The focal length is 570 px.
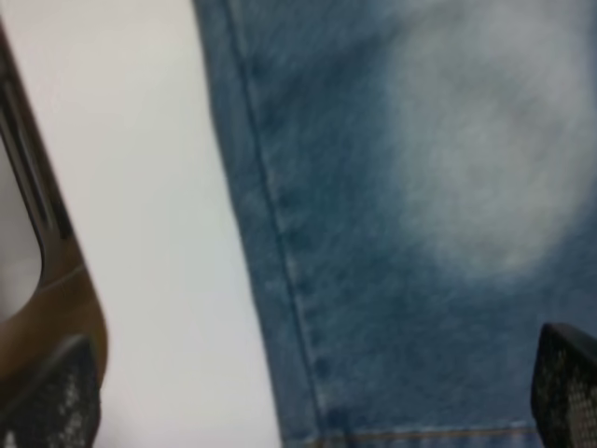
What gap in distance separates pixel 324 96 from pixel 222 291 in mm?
85

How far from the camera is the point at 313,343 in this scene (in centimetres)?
22.9

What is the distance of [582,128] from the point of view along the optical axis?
243 mm

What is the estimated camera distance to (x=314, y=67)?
0.21 metres

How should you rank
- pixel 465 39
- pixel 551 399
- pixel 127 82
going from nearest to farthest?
pixel 551 399 → pixel 127 82 → pixel 465 39

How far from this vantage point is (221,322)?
22.2cm

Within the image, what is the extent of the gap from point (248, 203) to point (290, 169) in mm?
21

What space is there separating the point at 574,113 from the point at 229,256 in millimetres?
156

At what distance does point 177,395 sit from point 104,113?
11.0 cm

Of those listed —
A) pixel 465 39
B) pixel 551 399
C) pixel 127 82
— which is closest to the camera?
pixel 551 399

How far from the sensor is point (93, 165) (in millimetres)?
204

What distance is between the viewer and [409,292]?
0.774ft

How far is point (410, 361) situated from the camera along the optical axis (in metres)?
0.24

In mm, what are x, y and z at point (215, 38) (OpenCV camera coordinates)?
(-31, -67, 207)

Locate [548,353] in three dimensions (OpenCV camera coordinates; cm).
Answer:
(4.5, 2.3, 10.5)

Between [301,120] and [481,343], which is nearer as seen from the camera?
[301,120]

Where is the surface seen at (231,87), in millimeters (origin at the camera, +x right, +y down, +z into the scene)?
(-26, -51, 210)

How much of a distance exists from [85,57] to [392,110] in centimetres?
11.4

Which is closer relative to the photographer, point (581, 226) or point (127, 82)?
point (127, 82)

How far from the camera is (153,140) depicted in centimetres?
20.7

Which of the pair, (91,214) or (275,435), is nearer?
(91,214)

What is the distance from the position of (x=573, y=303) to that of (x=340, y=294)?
0.11m

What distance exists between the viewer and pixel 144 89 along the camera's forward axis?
20.4cm
